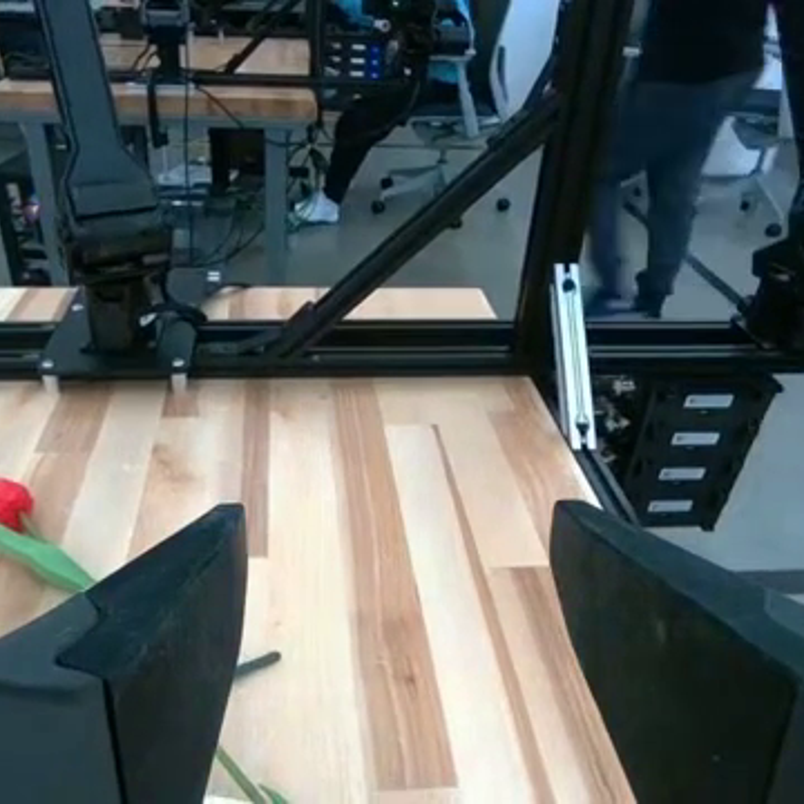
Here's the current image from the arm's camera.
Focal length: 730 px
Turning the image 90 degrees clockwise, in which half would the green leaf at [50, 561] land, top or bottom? Top
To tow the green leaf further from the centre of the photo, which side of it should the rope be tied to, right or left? Left
